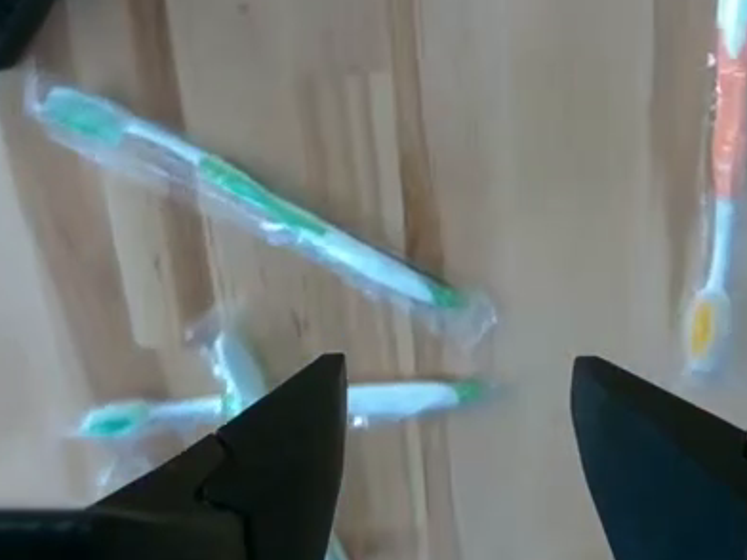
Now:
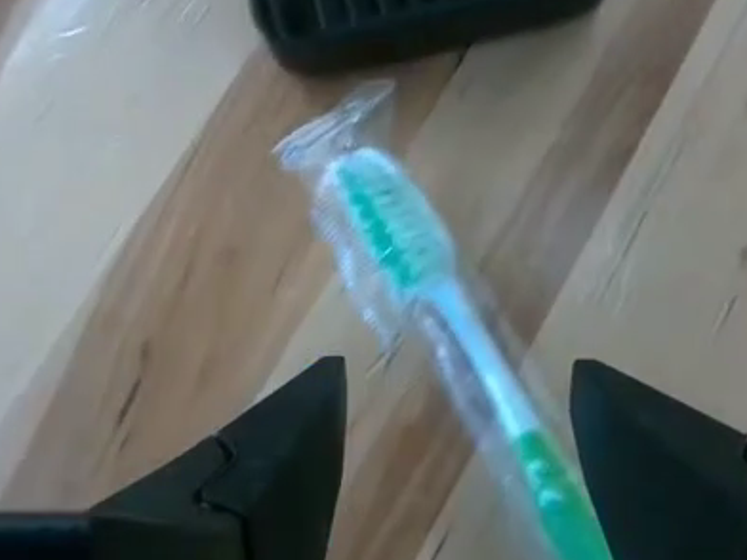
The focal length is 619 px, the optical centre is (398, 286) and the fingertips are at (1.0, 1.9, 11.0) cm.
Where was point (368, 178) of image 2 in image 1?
[61, 106]
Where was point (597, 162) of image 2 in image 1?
[153, 14]
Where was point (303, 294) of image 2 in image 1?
[86, 179]
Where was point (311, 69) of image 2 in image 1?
[3, 70]
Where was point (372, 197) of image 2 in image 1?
[68, 115]
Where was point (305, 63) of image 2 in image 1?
out of view
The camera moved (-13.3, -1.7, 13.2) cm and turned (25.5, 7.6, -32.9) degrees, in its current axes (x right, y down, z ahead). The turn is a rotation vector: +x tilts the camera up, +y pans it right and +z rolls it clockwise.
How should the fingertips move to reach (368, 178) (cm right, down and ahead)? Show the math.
In image 1: (61, 106)
Lens distortion: small
Without the rotation = (61, 106) rotated by (-25.5, -7.6, 32.9) degrees = (64, 196)
Disparity in x = 64 - 368 = -304 px
Pixels from centre = 64 - 398 = -334 px
Depth = (focal length * move right - pixels from centre * move ahead) / disparity = (619 * (-13.3) - (-334) * 13.2) / (-304) = (-8232.7 - (-4408.8)) / (-304) = -3823.9 / (-304) = 12.6 cm
Right of the camera = (x - centre x) * depth / focal length = (368 - 398) * 12.6 / 619 = -0.6 cm
Down from the camera = (y - centre y) * depth / focal length = (178 - 286) * 12.6 / 619 = -2.2 cm
From the fingertips = (right, down, depth) - fingertips = (-0.6, -2.2, 12.6) - (1.0, 1.9, 11.0) = (-1.6, -4.1, 1.6) cm
Would the fingertips close on that exact spot? no
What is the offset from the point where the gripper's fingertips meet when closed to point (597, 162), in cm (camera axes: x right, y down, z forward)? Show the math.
In image 1: (153, 14)
Lens distortion: small
Without the rotation = (153, 14) rotated by (-25.5, -7.6, 32.9) degrees = (196, 185)
Disparity in x = 196 - 597 = -401 px
Pixels from centre = 196 - 398 = -202 px
Depth = (focal length * move right - pixels from centre * move ahead) / disparity = (619 * (-13.3) - (-202) * 13.2) / (-401) = (-8232.7 - (-2666.4)) / (-401) = -5566.3 / (-401) = 13.9 cm
Right of the camera = (x - centre x) * depth / focal length = (597 - 398) * 13.9 / 619 = 4.5 cm
Down from the camera = (y - centre y) * depth / focal length = (162 - 286) * 13.9 / 619 = -2.8 cm
From the fingertips = (right, down, depth) - fingertips = (4.5, -2.8, 13.9) - (1.0, 1.9, 11.0) = (3.5, -4.7, 2.9) cm
Would the fingertips close on that exact spot? no
